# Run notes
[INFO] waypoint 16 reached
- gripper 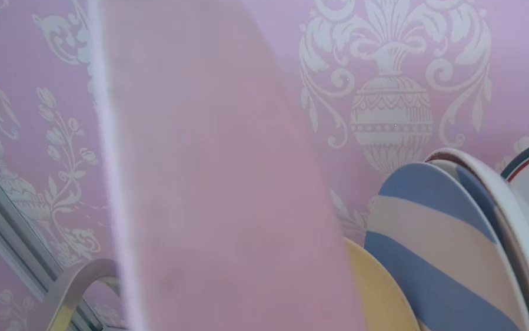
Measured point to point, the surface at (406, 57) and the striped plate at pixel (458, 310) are 9.1 in apart.
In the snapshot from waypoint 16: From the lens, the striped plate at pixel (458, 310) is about 6.5 in away.
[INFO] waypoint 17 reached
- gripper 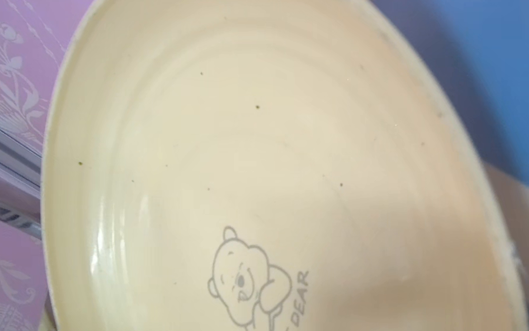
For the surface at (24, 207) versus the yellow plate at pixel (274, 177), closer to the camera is the yellow plate at pixel (274, 177).
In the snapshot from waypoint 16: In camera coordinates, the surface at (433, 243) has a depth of 7.3 in.
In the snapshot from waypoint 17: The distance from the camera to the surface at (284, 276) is 5.2 in.
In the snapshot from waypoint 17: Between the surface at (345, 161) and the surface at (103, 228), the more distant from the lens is the surface at (103, 228).
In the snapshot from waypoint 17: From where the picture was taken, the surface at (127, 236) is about 7.1 in away.
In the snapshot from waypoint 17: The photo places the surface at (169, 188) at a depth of 6.4 in.
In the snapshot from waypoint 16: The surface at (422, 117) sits 14.1 in from the camera.
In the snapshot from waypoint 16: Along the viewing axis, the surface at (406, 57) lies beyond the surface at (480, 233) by 7.8 in.
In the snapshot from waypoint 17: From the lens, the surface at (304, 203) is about 4.8 in away.
